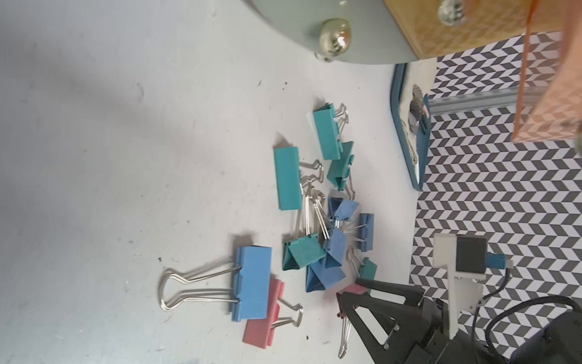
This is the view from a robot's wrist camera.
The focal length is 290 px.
What's the camera's distance to the drawer at (303, 6) (cm)? Use a full sentence.
Answer:
The distance between the camera and the drawer at (303, 6) comes out to 19.6 cm.
What's the camera's distance to pixel (192, 95) (cm)? Use a full sentence.
Answer:
The distance between the camera and pixel (192, 95) comes out to 18.5 cm.
What's the camera's distance to pixel (486, 256) (cm)? Use a full sentence.
Answer:
The distance between the camera and pixel (486, 256) comes out to 25.0 cm.
What's the camera's distance to pixel (435, 94) (cm)? Use a full sentence.
Answer:
The distance between the camera and pixel (435, 94) comes out to 83.3 cm.
What's the camera's distance to pixel (319, 164) (cm)? Use a full sentence.
Answer:
The distance between the camera and pixel (319, 164) comes out to 32.4 cm.
What's the camera's distance to pixel (241, 299) (cm)? Use a full sentence.
Answer:
The distance between the camera and pixel (241, 299) comes out to 20.4 cm.
Please tell me whether pixel (329, 127) or pixel (404, 165) is farther from the camera. Use a full sentence.
Answer:
Out of pixel (329, 127) and pixel (404, 165), the one further from the camera is pixel (404, 165).
Let me check the distance from pixel (329, 127) to the drawer at (303, 6). (in cm) Use a full sentence.
Answer:
The segment joining pixel (329, 127) and the drawer at (303, 6) has a length of 13.4 cm.
